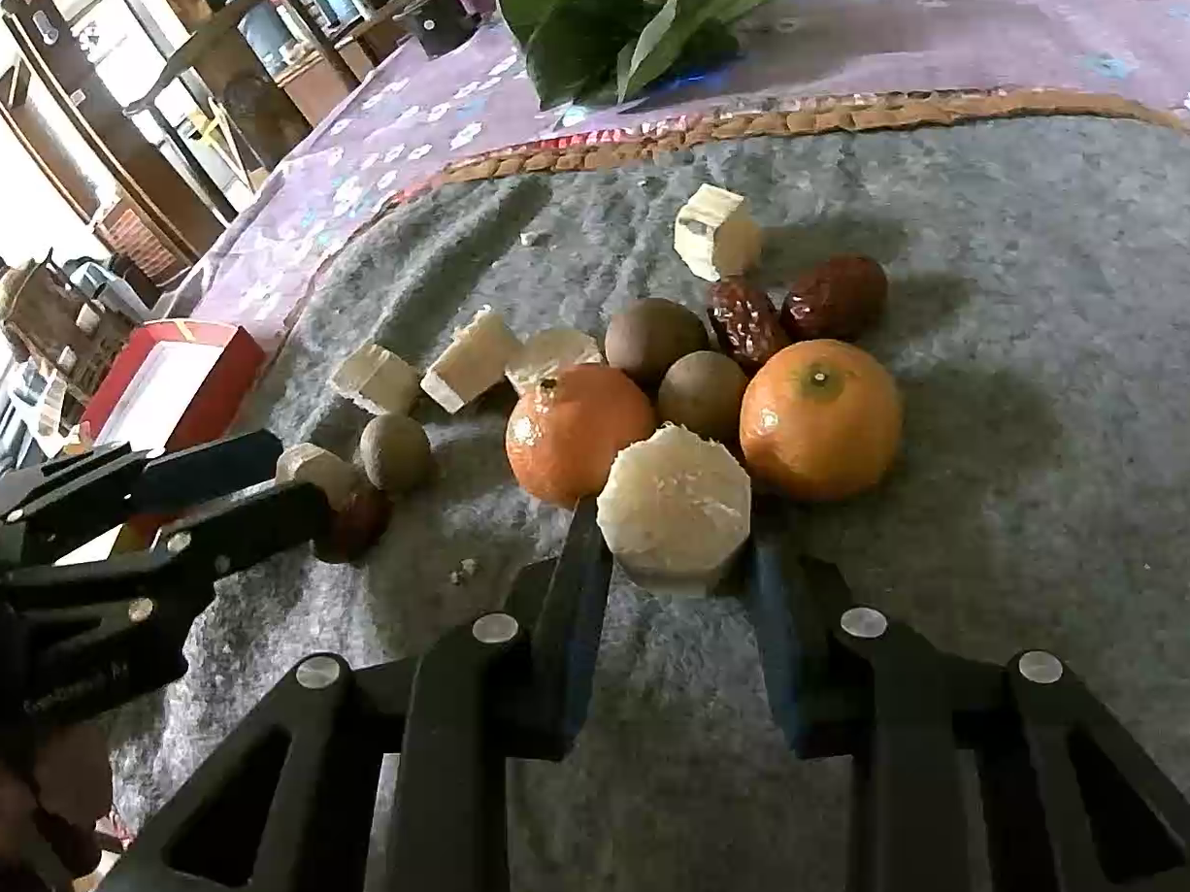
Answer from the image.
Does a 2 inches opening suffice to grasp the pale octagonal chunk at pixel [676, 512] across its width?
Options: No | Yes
Yes
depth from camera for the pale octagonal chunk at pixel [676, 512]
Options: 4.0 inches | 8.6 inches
4.0 inches
